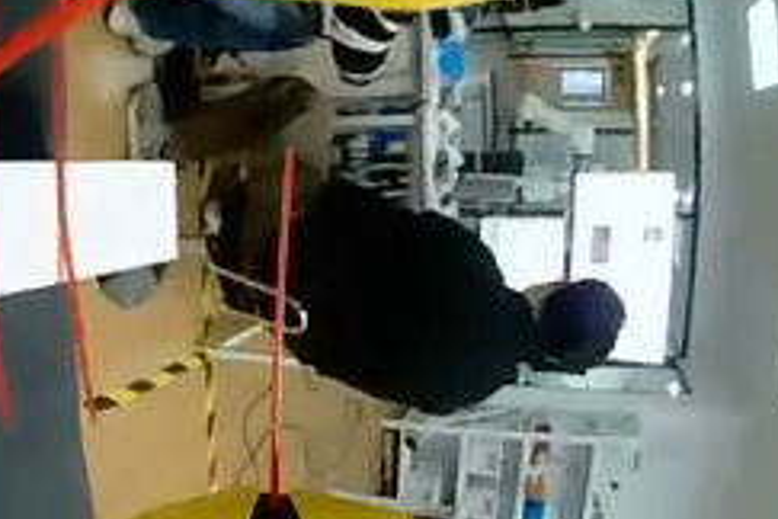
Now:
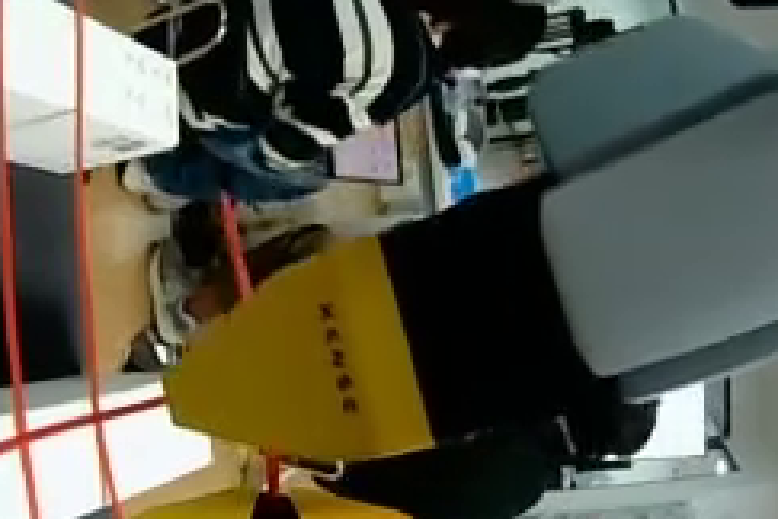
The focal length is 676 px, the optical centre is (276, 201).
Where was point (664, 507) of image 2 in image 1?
[614, 418]
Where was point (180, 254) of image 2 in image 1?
[160, 99]
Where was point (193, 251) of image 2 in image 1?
[173, 99]
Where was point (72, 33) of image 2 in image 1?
out of view
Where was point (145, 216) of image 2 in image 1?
[128, 59]
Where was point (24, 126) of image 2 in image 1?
out of view
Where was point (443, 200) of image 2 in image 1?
[429, 69]
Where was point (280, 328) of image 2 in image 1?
out of view
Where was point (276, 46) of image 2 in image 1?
out of view
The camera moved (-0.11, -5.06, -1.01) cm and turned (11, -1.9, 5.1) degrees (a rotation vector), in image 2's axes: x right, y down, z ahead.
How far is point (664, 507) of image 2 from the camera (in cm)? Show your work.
Match in image 1: (614, 418)
Lens distortion: too large to triangulate
Depth by eye ≈ 370.8 cm
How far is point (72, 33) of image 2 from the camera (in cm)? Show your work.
Match in image 1: out of view, so can't triangulate
Depth by eye ≈ 35.8 cm
